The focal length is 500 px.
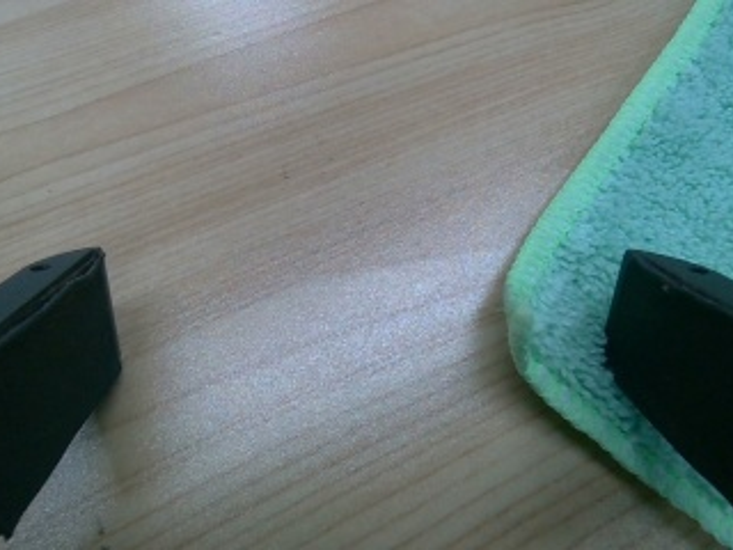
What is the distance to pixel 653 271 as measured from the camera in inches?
3.10

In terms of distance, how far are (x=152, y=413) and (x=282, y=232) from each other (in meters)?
0.044

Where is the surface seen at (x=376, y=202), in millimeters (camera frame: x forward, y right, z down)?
(110, 2, -16)

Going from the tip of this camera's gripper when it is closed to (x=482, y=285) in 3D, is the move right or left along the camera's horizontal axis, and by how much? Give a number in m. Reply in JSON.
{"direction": "right", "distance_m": 0.028}

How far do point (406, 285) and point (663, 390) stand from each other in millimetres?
47

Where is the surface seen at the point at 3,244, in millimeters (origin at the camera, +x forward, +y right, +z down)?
(98, -77, -7)

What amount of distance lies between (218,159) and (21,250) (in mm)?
46

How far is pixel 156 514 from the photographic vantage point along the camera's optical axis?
0.082 meters

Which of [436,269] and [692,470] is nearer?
[692,470]

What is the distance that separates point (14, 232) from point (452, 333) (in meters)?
0.094

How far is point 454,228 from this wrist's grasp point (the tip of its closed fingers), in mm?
24

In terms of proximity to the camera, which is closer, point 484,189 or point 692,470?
point 692,470

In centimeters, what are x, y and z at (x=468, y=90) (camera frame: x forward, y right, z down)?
(12.6, 2.5, -4.6)

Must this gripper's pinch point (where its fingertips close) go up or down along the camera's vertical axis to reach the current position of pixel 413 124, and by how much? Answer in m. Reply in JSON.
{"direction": "up", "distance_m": 0.031}

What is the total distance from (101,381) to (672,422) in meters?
0.090

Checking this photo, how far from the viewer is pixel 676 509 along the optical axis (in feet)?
0.277

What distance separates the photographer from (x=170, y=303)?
97 millimetres

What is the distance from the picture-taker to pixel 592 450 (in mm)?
91

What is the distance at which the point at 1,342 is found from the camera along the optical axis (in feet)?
0.181

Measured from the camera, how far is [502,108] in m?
0.124

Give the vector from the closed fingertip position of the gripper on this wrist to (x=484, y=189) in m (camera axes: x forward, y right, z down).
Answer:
(0.007, 0.030, -0.015)

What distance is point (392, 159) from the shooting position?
4.54 inches

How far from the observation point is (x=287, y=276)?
0.102m

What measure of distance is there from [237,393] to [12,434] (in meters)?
0.039
